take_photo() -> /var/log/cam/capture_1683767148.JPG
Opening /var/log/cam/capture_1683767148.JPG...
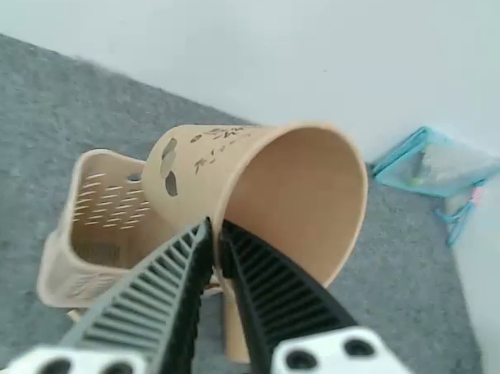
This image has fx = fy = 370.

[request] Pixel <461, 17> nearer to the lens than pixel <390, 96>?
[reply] yes
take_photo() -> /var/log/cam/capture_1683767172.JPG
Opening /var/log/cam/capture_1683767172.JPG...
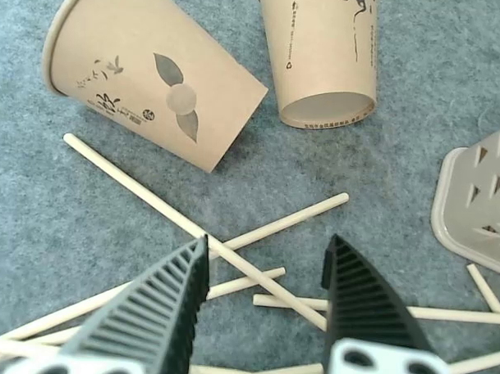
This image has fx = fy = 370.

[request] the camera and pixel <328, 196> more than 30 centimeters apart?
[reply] no
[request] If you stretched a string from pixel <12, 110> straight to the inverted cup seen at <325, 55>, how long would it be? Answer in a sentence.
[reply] The inverted cup seen at <325, 55> lies at a distance from pixel <12, 110> of about 15.8 centimeters.
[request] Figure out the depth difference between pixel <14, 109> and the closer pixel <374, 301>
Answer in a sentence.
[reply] Taking pixel <374, 301> as the reference, pixel <14, 109> is farther away by 9.6 centimeters.
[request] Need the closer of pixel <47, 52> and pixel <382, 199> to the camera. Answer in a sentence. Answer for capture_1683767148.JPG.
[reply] Of the two, pixel <47, 52> and pixel <382, 199>, the one nearest the camera is pixel <47, 52>.
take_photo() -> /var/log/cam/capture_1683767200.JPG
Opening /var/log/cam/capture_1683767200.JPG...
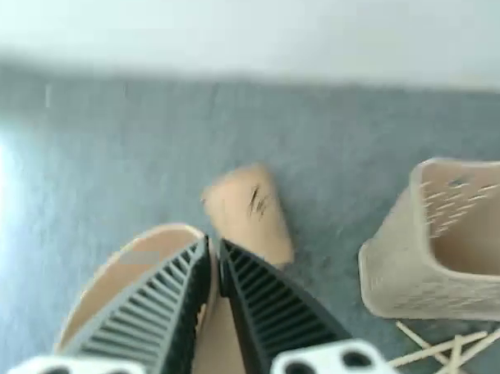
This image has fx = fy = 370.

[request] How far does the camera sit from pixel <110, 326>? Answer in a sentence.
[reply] The range from the camera to pixel <110, 326> is 8.5 centimeters.
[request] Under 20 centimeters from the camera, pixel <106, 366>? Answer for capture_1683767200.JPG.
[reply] yes
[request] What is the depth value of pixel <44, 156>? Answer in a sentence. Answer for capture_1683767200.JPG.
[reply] The depth of pixel <44, 156> is 44.1 centimeters.
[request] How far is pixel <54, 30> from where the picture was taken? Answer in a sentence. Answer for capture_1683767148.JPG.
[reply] The estimated depth of pixel <54, 30> from the camera is 41.9 centimeters.
